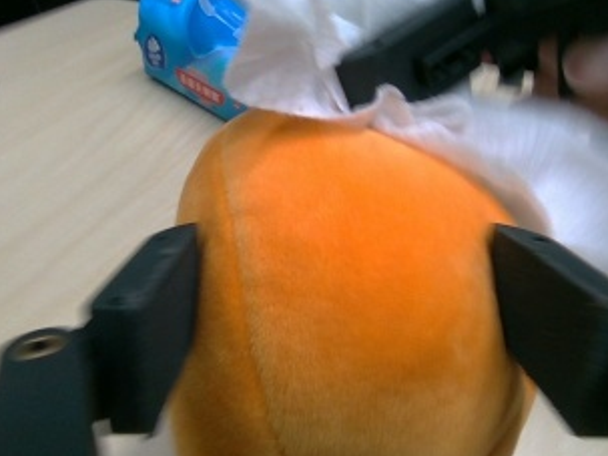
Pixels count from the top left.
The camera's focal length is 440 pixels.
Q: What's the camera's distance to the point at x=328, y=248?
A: 10.1 cm
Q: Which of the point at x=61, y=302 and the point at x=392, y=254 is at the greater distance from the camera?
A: The point at x=61, y=302
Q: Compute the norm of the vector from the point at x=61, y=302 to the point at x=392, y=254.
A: 18.1 cm
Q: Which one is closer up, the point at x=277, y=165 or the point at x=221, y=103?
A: The point at x=277, y=165
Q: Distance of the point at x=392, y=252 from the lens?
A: 10.2 cm
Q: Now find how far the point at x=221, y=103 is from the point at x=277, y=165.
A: 23.3 cm
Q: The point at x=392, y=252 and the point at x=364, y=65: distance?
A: 4.9 cm
